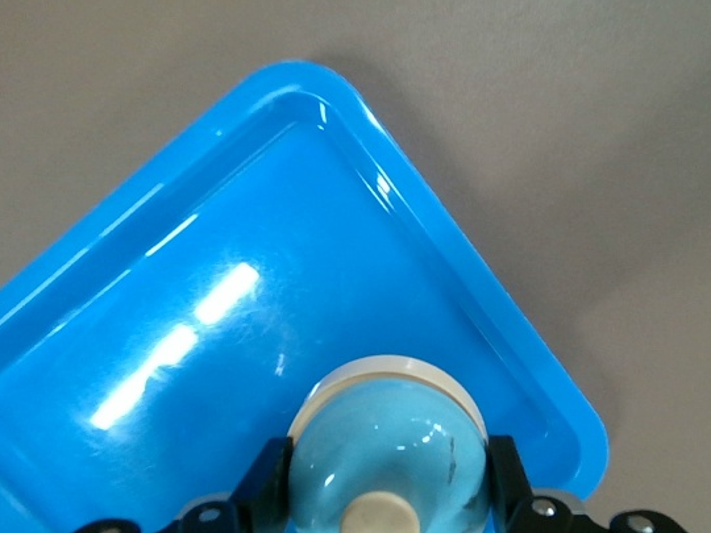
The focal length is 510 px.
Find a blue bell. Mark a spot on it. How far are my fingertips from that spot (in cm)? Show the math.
Where the fingertips would meet: at (389, 458), depth ≈ 16.4 cm
Blue bell: at (385, 478), depth ≈ 12.5 cm
Ahead = object depth − fingertip depth = 12.5 − 16.4 = -3.9 cm
Right of the fingertips ≈ 0.2 cm
Down from the fingertips ≈ -0.9 cm
Total distance = √(ahead² + right² + down²) = √((-3.9)² + 0.2² + (-0.9)²) = 4.0 cm
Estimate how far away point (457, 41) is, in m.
0.250
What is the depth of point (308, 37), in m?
0.251
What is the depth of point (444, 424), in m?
0.133
